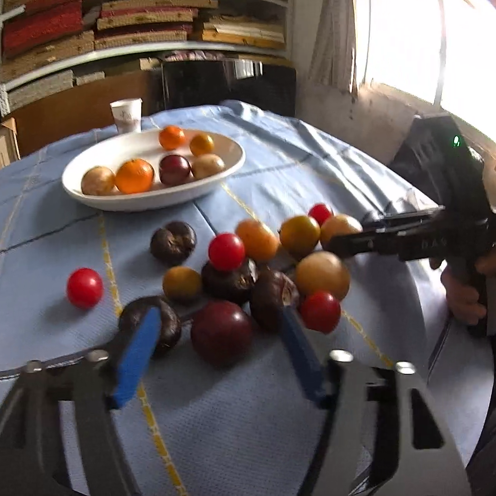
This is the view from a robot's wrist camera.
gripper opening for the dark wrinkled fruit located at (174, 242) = 0.037 m
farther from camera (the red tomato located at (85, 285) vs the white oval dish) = the white oval dish
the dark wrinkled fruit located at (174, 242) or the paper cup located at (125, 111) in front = the dark wrinkled fruit
